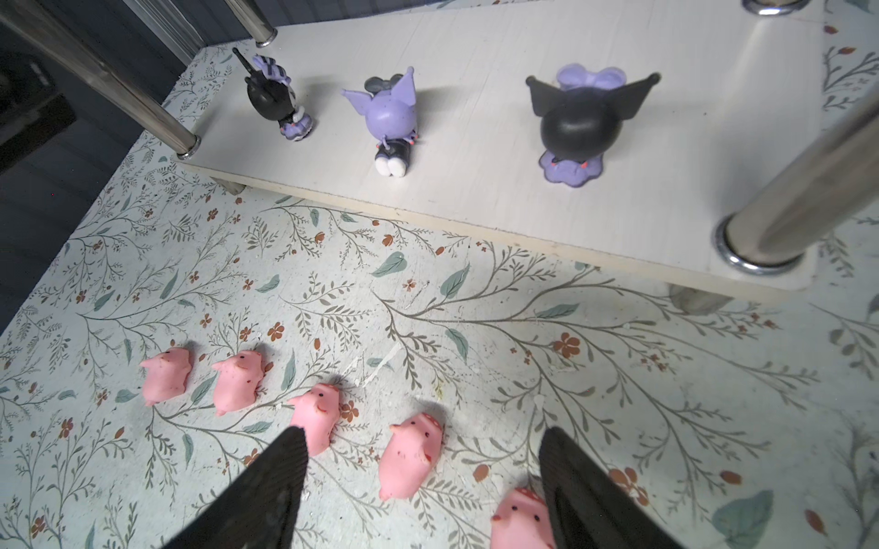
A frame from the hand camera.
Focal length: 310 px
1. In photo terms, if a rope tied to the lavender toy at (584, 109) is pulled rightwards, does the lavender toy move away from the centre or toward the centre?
away from the centre
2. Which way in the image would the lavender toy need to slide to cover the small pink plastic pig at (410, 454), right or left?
left
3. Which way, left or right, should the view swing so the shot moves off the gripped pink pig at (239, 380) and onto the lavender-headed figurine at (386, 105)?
right
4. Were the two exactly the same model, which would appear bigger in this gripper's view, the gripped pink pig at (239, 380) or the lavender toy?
the lavender toy
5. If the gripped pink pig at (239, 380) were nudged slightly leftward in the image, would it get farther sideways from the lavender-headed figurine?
yes
